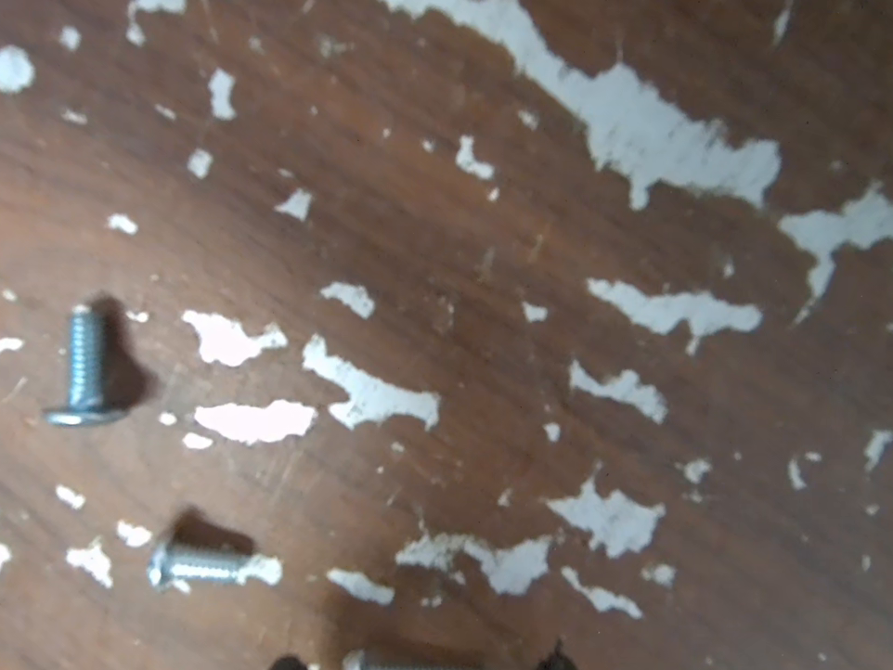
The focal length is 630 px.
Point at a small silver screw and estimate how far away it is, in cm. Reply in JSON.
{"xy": [179, 560], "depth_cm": 9.8}
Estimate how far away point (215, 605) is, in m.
0.105
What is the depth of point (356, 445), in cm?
9.7
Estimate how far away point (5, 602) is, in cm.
10.8
